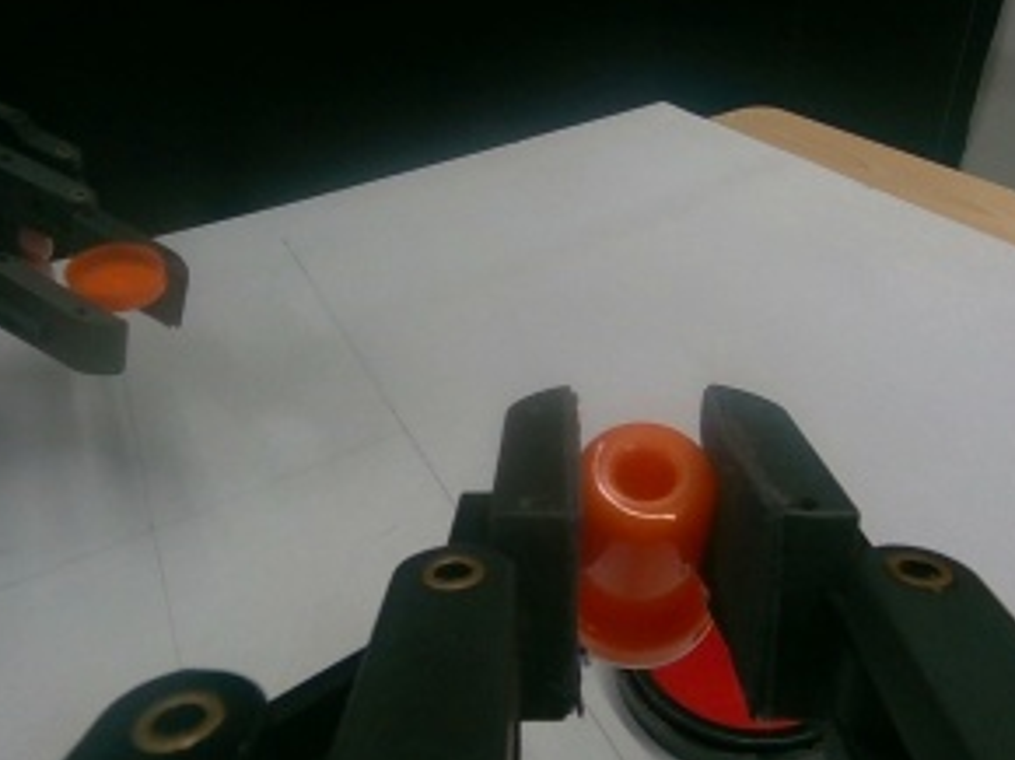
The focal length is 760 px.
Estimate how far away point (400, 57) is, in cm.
59.7
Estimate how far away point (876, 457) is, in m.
0.259
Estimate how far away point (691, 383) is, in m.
0.299
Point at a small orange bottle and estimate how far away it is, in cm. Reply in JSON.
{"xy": [649, 488], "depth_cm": 9.7}
